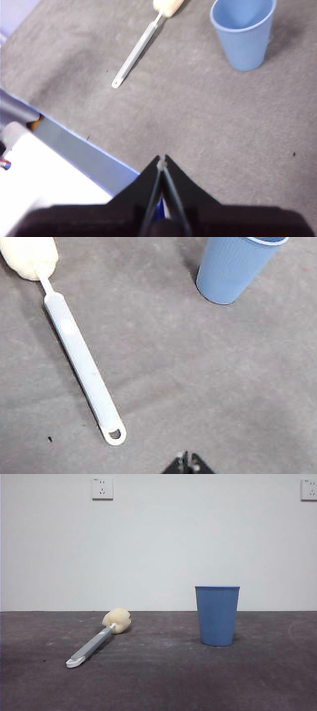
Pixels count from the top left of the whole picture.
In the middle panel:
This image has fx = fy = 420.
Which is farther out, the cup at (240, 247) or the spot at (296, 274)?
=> the spot at (296, 274)
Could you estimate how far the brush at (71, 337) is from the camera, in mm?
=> 404mm
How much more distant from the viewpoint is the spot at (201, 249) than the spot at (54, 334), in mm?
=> 153mm
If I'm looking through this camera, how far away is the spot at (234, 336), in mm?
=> 496mm
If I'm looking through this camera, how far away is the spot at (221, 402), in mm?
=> 431mm
